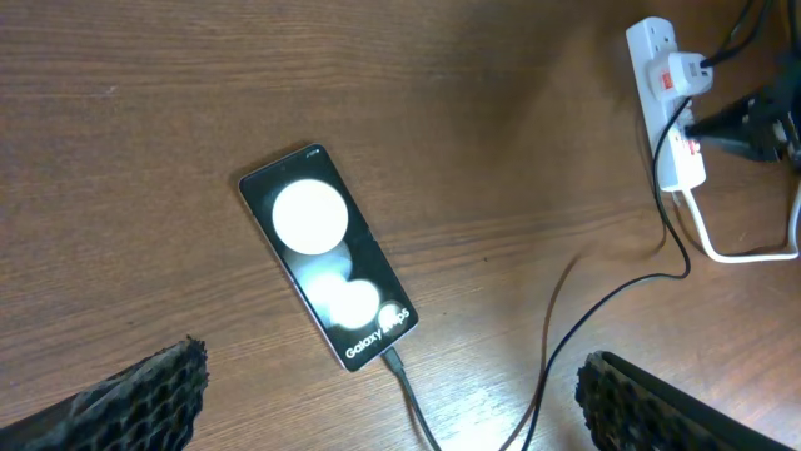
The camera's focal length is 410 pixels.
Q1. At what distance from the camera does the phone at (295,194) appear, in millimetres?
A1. 301

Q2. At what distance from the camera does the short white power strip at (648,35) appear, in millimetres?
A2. 472

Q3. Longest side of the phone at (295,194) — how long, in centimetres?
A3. 16.4

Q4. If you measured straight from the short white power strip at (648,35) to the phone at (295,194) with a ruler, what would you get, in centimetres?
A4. 45.3

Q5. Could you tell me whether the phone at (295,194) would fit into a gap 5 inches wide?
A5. yep

